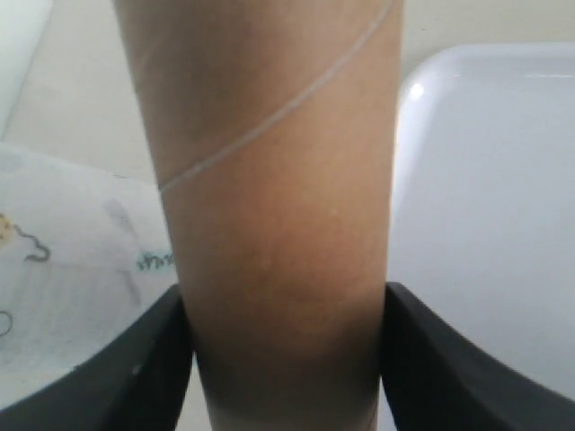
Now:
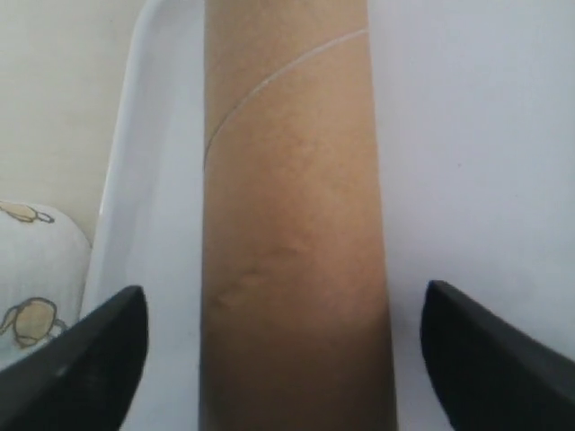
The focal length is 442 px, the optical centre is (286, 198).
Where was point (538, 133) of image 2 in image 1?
out of view
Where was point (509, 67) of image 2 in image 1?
out of view
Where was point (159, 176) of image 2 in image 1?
[396, 228]
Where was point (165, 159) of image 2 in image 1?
[403, 216]
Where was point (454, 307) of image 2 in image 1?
on the gripper
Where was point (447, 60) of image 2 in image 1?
out of view
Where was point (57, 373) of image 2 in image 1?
on the gripper
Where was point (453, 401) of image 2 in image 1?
on the gripper
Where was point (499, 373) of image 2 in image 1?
on the gripper
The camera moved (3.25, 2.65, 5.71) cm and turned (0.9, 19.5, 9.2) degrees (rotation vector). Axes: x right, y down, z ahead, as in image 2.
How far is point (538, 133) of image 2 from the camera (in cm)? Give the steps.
Same point in image 1: out of view, so can't triangulate
Depth ≈ 13.2 cm
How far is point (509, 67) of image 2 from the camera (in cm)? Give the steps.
Same point in image 1: out of view, so can't triangulate
Depth ≈ 13.9 cm
